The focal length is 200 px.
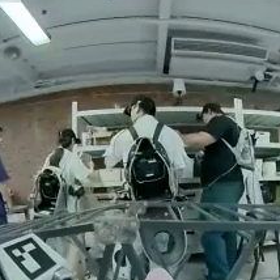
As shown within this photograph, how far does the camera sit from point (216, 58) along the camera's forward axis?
8.449 ft

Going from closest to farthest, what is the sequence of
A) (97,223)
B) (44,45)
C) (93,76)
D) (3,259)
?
(3,259)
(97,223)
(44,45)
(93,76)

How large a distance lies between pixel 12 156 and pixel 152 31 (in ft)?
9.119

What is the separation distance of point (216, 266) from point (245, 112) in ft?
6.139

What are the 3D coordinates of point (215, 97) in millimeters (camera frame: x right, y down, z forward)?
(1159, -711, 3070)

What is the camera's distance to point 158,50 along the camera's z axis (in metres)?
2.653

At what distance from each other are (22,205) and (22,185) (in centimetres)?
33.7

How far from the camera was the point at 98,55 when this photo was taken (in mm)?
3069

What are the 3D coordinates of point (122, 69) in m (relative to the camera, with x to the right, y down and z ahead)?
(-0.286, -1.111, 3.239)

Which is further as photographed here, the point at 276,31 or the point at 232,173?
the point at 276,31

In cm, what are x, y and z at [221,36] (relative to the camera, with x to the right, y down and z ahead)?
(102.2, -143.7, 250.8)

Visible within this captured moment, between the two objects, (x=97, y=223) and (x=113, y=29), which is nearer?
(x=97, y=223)

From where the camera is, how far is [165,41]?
8.086ft

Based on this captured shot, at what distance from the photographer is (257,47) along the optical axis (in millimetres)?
2325

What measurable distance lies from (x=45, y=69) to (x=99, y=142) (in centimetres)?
188.8

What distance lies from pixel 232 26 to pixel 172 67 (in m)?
0.968

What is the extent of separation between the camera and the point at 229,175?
152.1 cm

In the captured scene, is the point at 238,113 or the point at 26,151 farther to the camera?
the point at 26,151

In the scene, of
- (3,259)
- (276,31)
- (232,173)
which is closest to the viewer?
(3,259)

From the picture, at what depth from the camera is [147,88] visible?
3.182 meters

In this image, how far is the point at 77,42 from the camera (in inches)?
107.33

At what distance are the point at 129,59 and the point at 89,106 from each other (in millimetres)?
958

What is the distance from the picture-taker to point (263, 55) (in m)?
2.373
